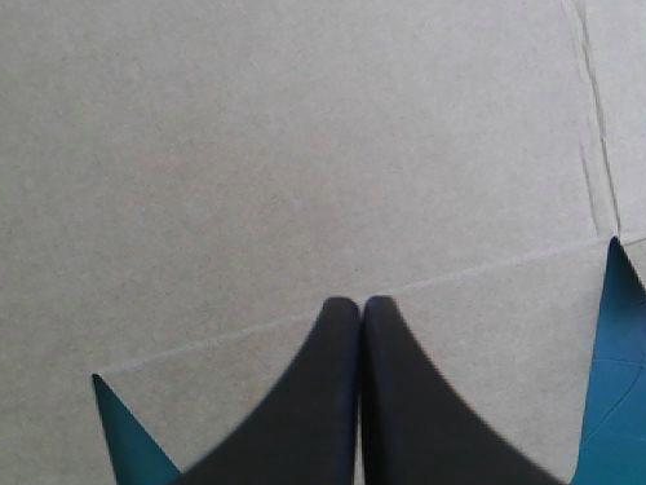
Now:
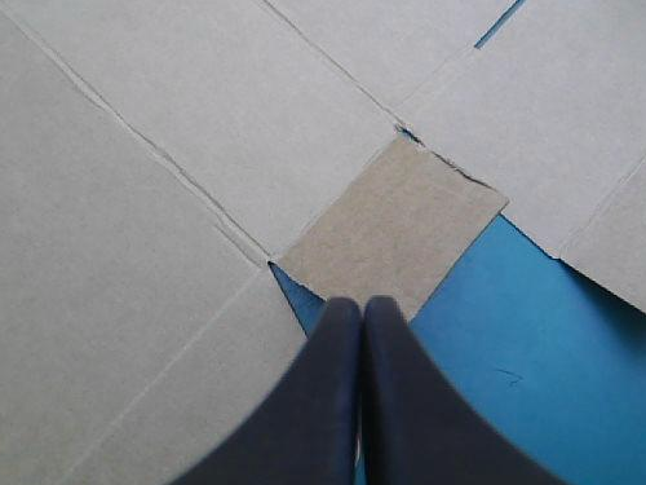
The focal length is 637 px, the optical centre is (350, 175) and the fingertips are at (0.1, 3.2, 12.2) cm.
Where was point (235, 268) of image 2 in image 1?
[570, 219]
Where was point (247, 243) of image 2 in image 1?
[603, 196]
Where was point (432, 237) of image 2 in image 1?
out of view
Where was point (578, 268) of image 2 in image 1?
out of view
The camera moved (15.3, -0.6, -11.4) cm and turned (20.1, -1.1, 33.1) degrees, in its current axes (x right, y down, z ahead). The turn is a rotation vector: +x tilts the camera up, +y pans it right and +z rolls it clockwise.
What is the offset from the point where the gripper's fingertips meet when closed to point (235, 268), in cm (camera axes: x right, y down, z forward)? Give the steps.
In image 1: (570, 219)
Lens distortion: small
Without the rotation = (570, 219) rotated by (-20.1, 1.1, -33.1) degrees = (648, 301)
Disparity in x = 648 - 235 = 413 px
Pixels from centre = 648 - 350 = 298 px
Depth = (focal length · move right - pixels from centre · move ahead) / disparity = (637 · 15.3 - 298 · (-11.4)) / 413 = (9746.1 - (-3397.2)) / 413 = 13143.3 / 413 = 31.8 cm
Right of the camera = (x - centre x) · depth / focal length = (235 - 350) · 31.8 / 637 = -5.7 cm
Down from the camera = (y - centre y) · depth / focal length = (268 - 175) · 31.8 / 637 = 4.6 cm
From the fingertips = (right, down, depth) - fingertips = (-5.7, 4.6, 31.8) - (0.1, 3.2, 12.2) = (-5.8, 1.4, 19.6) cm
Between the fingers? no
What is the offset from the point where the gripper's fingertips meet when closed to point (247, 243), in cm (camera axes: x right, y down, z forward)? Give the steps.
In image 1: (603, 196)
Lens distortion: small
Without the rotation = (603, 196) rotated by (-20.1, 1.1, -33.1) degrees = (659, 262)
Disparity in x = 659 - 247 = 412 px
Pixels from centre = 659 - 350 = 309 px
Depth = (focal length · move right - pixels from centre · move ahead) / disparity = (637 · 15.3 - 309 · (-11.4)) / 412 = (9746.1 - (-3522.6)) / 412 = 13268.7 / 412 = 32.2 cm
Right of the camera = (x - centre x) · depth / focal length = (247 - 350) · 32.2 / 637 = -5.2 cm
Down from the camera = (y - centre y) · depth / focal length = (243 - 175) · 32.2 / 637 = 3.4 cm
From the fingertips = (right, down, depth) - fingertips = (-5.2, 3.4, 32.2) - (0.1, 3.2, 12.2) = (-5.3, 0.2, 20.0) cm
Between the fingers? no
